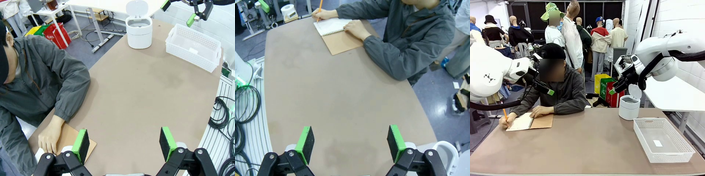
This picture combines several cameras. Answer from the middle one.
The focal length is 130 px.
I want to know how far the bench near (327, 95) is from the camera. It's 487 mm away.
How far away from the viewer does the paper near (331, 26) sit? Roughly 651 mm.
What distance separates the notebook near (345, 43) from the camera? It's 605 mm away.
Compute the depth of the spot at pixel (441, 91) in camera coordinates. About 1598 mm.
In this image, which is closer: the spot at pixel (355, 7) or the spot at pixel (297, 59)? Going with the spot at pixel (297, 59).
